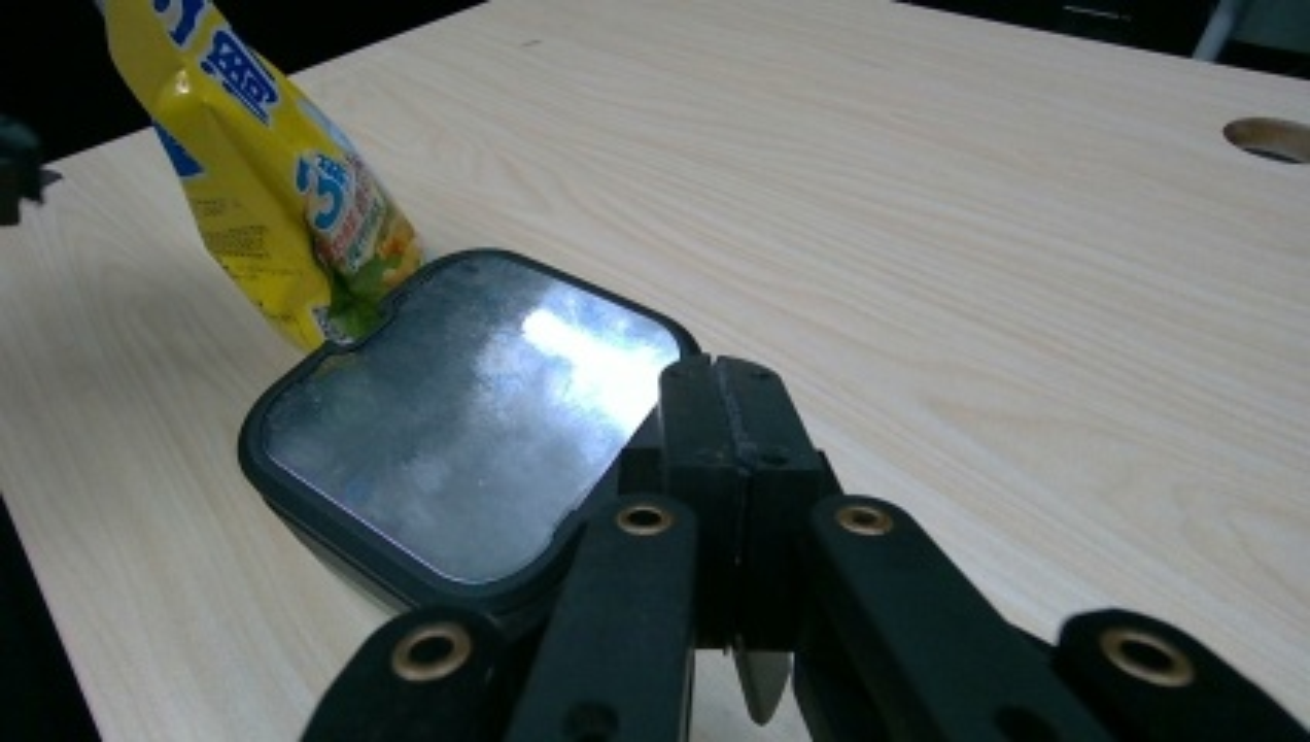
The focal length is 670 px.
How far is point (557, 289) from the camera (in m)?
0.15
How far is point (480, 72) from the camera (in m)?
0.47
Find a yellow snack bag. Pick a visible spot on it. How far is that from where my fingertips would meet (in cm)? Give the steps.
Where the fingertips would meet: at (707, 409), depth ≈ 11.2 cm
Yellow snack bag: at (307, 230), depth ≈ 19.4 cm
Forward = object depth − fingertip depth = 19.4 − 11.2 = 8.2 cm
Right of the fingertips ≈ -11.0 cm
Down from the fingertips ≈ -4.7 cm
Straight-line distance = √(forward² + right² + down²) = √(8.2² + (-11.0)² + (-4.7)²) = 14.5 cm
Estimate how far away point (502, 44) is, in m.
0.50
